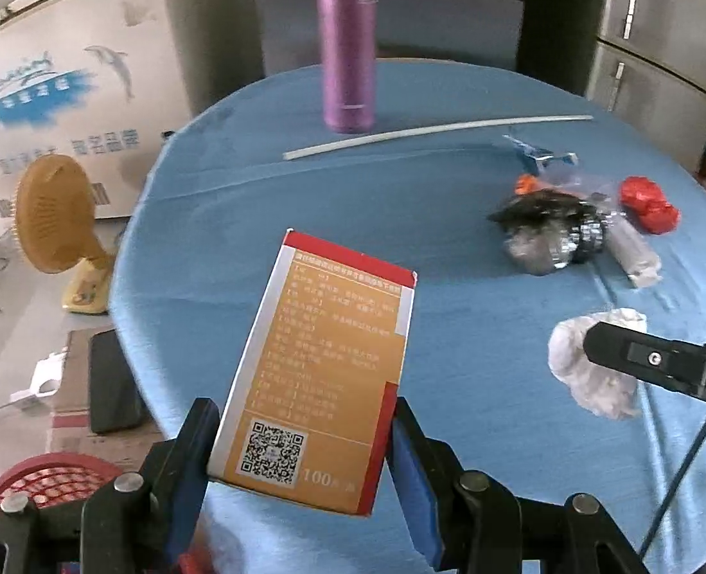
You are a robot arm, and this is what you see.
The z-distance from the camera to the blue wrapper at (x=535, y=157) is 0.407 m.
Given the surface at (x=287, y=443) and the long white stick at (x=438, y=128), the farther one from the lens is the long white stick at (x=438, y=128).
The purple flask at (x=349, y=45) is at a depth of 0.379 m.
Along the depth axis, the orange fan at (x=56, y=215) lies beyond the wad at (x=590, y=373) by 0.648 m.
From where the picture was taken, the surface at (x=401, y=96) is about 0.548 m away.
